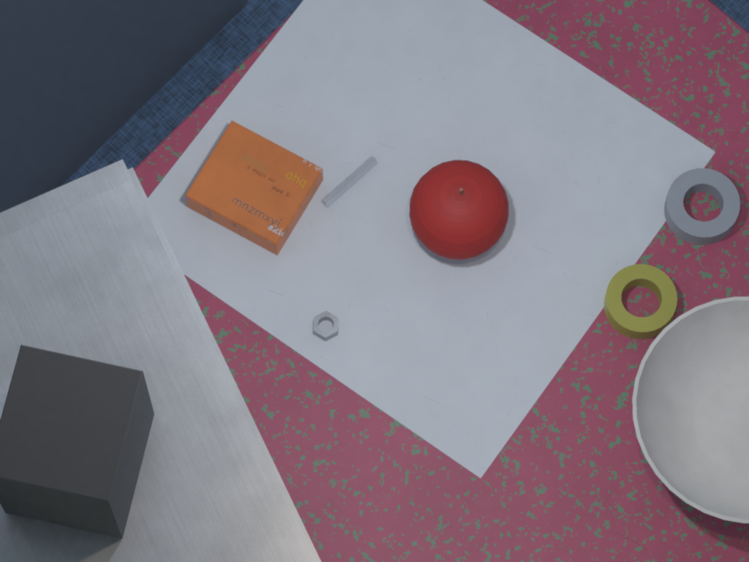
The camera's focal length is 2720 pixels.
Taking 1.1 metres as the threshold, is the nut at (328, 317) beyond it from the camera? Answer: yes
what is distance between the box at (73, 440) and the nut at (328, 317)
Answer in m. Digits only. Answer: 0.62
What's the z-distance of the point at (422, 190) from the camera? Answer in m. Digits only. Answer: 2.11
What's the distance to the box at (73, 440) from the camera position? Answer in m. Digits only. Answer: 1.53
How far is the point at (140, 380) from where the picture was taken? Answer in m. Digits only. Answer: 1.54
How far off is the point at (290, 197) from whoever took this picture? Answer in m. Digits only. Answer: 2.15
